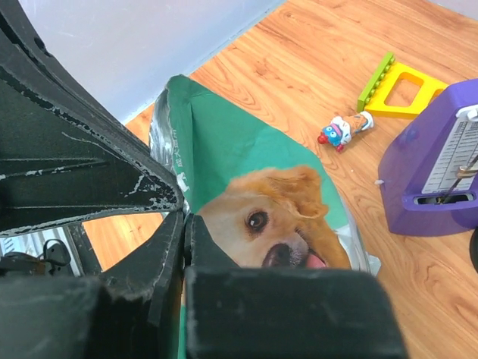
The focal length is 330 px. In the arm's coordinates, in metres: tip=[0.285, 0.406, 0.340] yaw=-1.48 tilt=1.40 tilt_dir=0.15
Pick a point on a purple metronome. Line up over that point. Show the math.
Purple metronome: at (439, 159)
Where the gripper would land: (185, 219)
Error right in the picture ≈ 0.183 m
Error up in the picture ≈ 0.109 m
Picture right, in the arm's axes = (cos(yaw), sin(yaw)) = (cos(-1.48), sin(-1.48)) = (0.091, -0.996)
Picture up, in the arm's axes = (-sin(yaw), cos(yaw)) = (0.996, 0.091)
Move = error right * picture right + error up * picture up = 0.183 * (0.091, -0.996) + 0.109 * (0.996, 0.091) = (0.125, -0.172) m
New position = tip + move = (0.285, 0.406) + (0.125, -0.172) = (0.410, 0.234) m
Length of the move = sqrt(0.125^2 + (-0.172)^2) = 0.213 m
Already lined up (within 0.02 m)? 0.213 >= 0.02, so no
